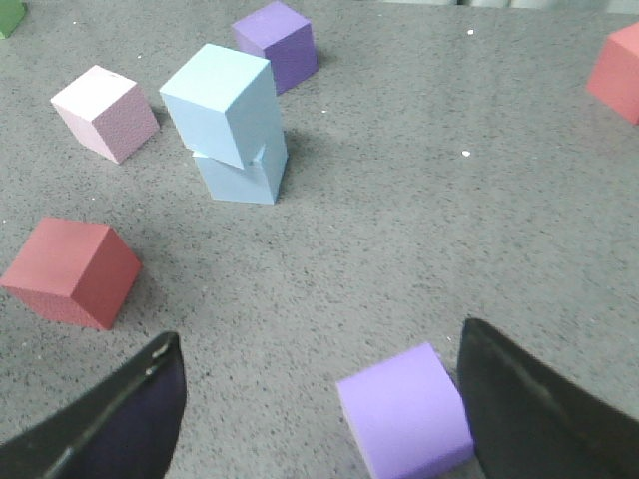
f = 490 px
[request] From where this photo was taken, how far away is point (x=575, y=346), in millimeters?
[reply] Around 344 mm.
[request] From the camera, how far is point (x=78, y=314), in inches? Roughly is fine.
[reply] Around 15 in.
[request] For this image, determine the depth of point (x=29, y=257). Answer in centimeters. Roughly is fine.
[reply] Around 37 cm.
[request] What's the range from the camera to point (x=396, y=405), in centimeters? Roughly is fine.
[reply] Around 28 cm.
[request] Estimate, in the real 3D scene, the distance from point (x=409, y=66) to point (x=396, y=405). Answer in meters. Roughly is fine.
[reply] Around 0.38 m.
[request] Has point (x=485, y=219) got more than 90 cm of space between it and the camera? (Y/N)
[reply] N.
